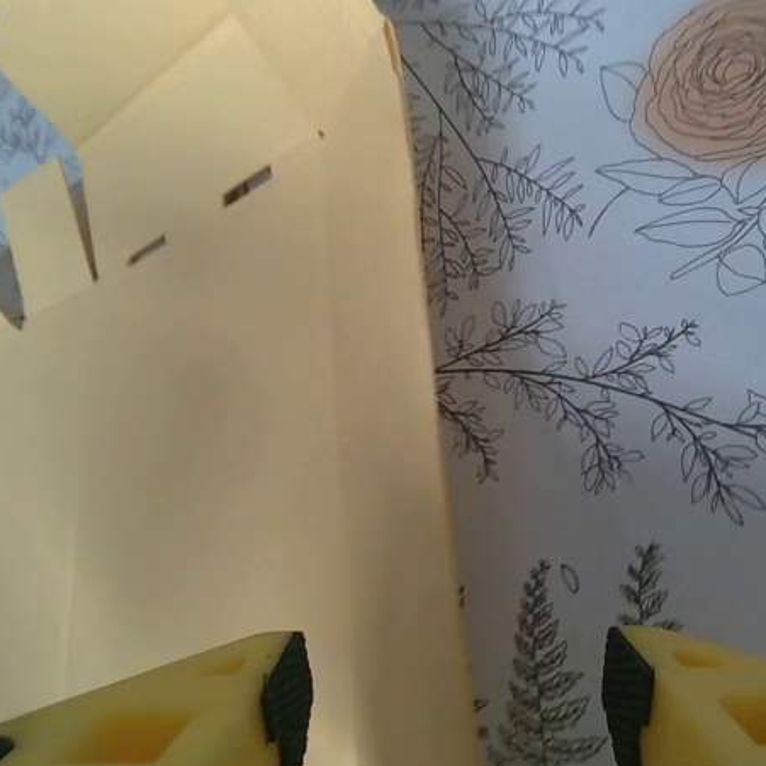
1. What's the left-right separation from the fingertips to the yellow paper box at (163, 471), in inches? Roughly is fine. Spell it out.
three inches left
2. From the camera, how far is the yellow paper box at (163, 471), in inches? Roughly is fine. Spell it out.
seven inches
